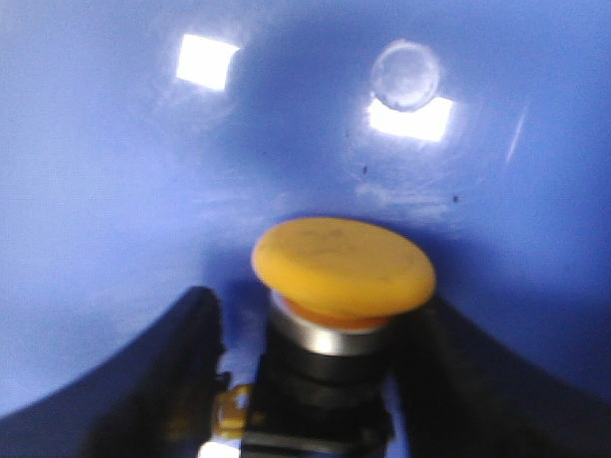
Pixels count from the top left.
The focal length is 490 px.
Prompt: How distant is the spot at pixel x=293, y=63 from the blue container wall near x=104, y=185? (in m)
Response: ~0.059 m.

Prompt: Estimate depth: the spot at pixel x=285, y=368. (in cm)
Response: ~10.6 cm.

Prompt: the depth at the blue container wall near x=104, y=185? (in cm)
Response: ~12.9 cm.

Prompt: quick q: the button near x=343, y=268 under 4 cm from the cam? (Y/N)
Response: N.

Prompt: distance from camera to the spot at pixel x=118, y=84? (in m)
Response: ~0.121 m.

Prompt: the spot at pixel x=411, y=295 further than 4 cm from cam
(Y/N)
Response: Y.

